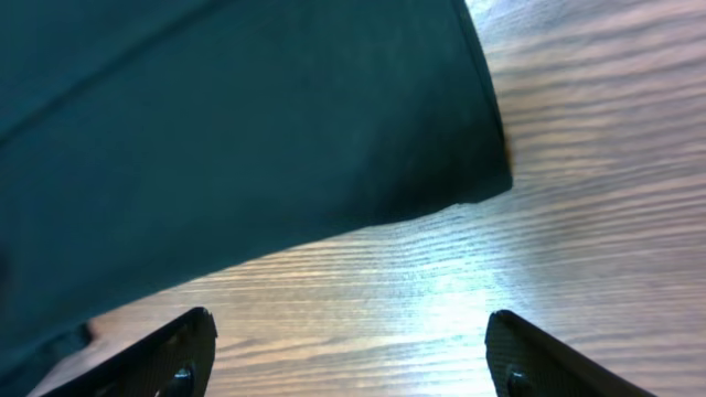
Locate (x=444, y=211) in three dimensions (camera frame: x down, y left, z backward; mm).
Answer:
(8, -52, -196)

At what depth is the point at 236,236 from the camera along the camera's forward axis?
0.243 m

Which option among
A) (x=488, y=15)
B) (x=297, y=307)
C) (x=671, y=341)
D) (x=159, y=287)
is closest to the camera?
(x=488, y=15)

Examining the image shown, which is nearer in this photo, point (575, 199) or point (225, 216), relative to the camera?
point (575, 199)

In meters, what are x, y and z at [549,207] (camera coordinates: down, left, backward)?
(0.006, -0.100, -0.178)

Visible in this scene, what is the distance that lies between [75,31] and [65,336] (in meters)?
0.287

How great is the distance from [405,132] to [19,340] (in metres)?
0.415

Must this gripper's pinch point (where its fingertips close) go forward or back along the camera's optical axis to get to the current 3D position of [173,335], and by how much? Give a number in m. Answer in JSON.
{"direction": "back", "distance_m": 0.021}

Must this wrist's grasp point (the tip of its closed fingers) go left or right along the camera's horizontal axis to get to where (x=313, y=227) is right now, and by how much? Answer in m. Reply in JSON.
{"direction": "left", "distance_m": 0.022}

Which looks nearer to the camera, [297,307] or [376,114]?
[376,114]

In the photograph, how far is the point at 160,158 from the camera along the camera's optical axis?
23.5cm

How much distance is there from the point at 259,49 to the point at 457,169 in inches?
4.81

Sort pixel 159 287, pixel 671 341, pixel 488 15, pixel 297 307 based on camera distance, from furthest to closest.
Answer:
1. pixel 159 287
2. pixel 297 307
3. pixel 671 341
4. pixel 488 15

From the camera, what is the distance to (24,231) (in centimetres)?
29.8

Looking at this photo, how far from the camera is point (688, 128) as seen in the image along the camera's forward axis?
5.90 inches

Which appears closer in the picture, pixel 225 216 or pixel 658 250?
pixel 658 250

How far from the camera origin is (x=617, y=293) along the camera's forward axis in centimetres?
18.4

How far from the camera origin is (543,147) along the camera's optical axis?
0.169 m

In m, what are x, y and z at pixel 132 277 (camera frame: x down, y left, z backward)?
(0.065, 0.174, -0.285)

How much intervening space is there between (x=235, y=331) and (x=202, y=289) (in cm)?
4.3

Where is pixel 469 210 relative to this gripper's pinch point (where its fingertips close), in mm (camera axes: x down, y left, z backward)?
(-28, -64, -97)

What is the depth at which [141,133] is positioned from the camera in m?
0.232

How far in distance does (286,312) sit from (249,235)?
0.065 meters

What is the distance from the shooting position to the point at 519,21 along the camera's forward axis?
0.154 metres

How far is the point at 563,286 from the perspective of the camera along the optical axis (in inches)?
7.53

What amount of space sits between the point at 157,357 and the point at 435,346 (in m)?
0.199

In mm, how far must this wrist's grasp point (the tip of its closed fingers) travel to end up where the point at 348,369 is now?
192
